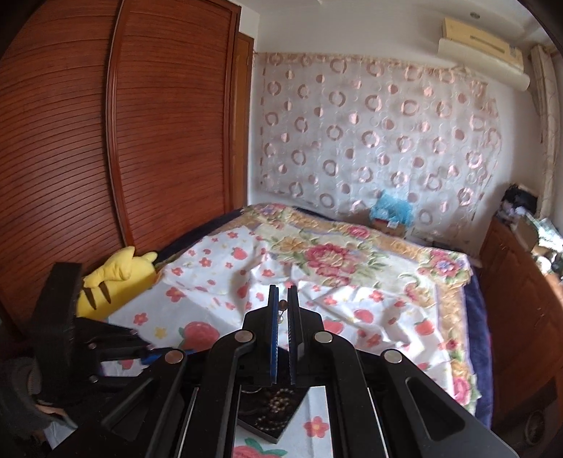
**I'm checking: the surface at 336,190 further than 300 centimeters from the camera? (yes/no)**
no

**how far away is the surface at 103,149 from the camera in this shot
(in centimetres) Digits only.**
63

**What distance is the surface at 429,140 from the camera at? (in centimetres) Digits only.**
143

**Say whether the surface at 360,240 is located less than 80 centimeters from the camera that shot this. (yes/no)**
no

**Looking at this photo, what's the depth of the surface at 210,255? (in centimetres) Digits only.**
94

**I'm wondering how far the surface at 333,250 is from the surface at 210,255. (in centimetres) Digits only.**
62

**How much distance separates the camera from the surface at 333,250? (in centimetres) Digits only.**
115

